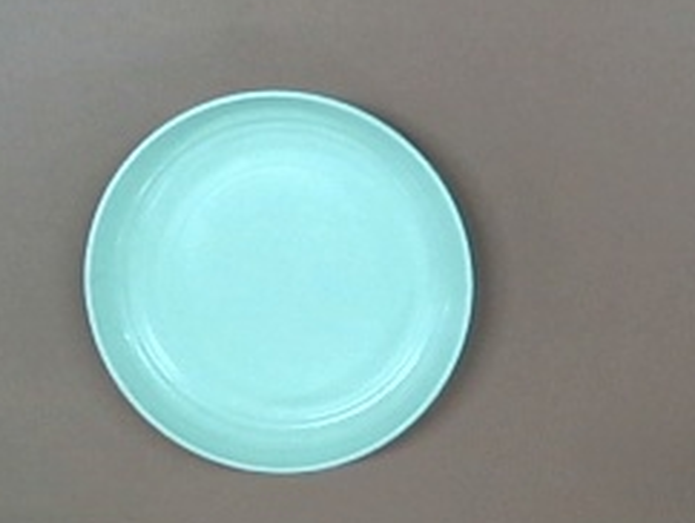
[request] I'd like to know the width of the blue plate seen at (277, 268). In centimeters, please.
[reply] Around 19.8 cm
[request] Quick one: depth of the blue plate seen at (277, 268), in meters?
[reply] Around 0.586 m
